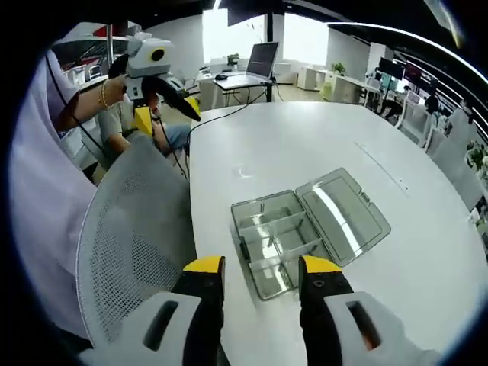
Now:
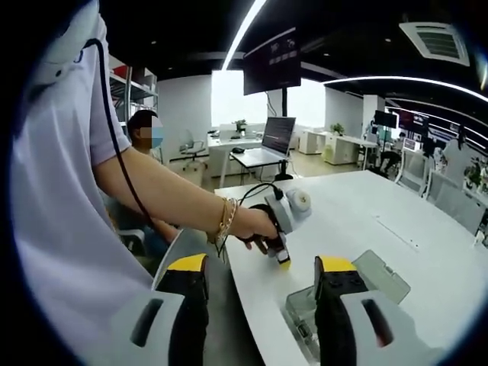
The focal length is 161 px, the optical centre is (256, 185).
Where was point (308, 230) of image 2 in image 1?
[279, 145]
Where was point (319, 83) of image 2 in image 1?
[323, 23]
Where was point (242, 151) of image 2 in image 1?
[225, 77]
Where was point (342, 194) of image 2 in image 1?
[328, 119]
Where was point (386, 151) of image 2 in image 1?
[388, 99]
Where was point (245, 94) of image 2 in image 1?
[229, 24]
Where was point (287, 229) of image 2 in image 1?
moved
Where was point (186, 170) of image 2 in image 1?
hidden
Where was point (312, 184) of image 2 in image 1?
[295, 107]
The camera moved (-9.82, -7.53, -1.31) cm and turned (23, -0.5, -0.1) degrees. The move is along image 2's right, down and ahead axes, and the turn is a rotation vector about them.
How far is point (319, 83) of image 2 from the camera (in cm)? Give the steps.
Match in image 1: (323, 23)
Lens distortion: too large to triangulate
Estimated depth: about 457.8 cm
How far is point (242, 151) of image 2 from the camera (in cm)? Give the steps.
Match in image 1: (225, 77)
Lens distortion: too large to triangulate
Estimated depth: about 109.5 cm
